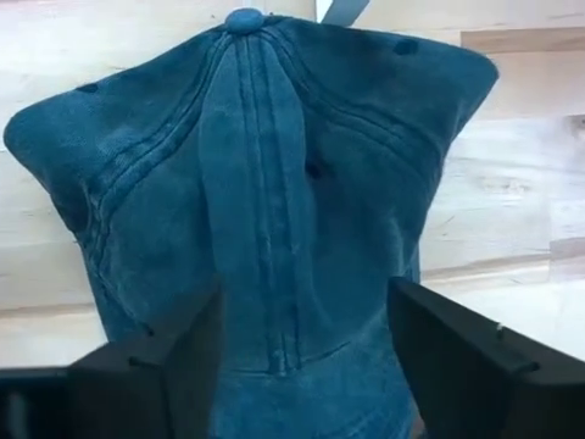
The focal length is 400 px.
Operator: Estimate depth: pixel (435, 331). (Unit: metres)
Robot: Approx. 0.081 metres
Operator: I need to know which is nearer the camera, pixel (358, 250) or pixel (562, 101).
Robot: Pixel (358, 250)
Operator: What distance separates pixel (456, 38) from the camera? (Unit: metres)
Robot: Approx. 0.227 metres
